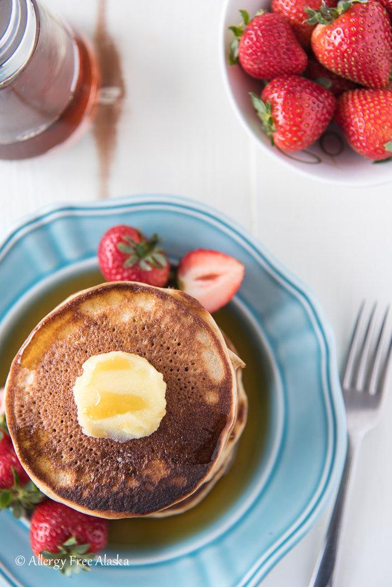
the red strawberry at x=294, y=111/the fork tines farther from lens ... fork tines
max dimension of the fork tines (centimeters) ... 4.8
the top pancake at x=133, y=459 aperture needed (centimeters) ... 10.8
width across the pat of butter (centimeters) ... 4.0
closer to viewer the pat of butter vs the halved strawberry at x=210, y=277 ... pat of butter
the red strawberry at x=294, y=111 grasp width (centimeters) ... 3.5
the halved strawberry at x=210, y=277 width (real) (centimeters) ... 2.8
